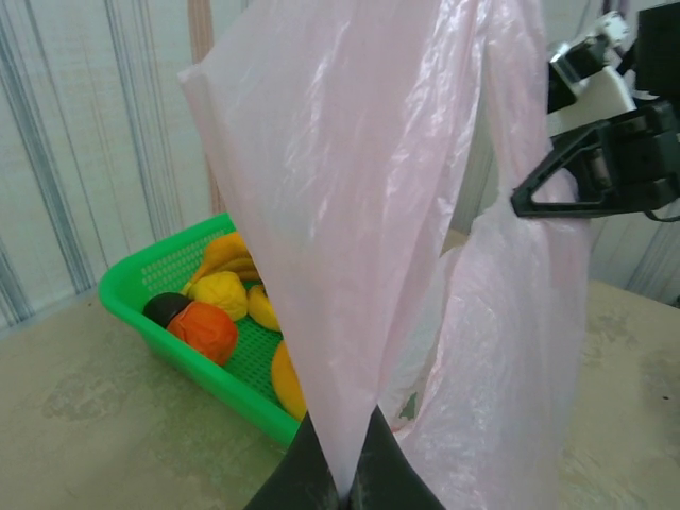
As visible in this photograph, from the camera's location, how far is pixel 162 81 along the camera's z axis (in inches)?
23.71

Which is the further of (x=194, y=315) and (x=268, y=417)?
(x=194, y=315)

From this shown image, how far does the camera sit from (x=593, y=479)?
1.295 feet

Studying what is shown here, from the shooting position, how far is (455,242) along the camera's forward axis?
0.758 metres

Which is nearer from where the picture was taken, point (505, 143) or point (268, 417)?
point (505, 143)

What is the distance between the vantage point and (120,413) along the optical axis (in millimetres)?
423

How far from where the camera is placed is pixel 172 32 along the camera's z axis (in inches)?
23.19

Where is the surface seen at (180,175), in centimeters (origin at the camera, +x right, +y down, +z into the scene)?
(-25.8, -12.7, 68.5)

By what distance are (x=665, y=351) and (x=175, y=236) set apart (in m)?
0.669

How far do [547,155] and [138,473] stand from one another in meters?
0.435

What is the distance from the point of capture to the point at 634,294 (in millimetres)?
657

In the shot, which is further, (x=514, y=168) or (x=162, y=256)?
(x=162, y=256)

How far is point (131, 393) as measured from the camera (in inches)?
17.51

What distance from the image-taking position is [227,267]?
542mm

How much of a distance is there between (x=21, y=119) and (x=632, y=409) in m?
0.780

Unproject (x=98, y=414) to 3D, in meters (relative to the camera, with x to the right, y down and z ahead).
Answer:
(-0.243, 0.166, 0.420)

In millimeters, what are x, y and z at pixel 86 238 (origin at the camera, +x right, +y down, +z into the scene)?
(-356, -20, 587)

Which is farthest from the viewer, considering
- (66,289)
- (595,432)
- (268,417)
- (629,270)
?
(629,270)

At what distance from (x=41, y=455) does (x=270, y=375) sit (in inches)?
8.79

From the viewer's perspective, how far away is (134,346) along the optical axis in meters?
0.501

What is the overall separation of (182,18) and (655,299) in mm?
881

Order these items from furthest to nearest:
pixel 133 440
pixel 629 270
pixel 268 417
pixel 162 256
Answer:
pixel 629 270 > pixel 162 256 > pixel 133 440 > pixel 268 417

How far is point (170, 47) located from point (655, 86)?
1.916 ft
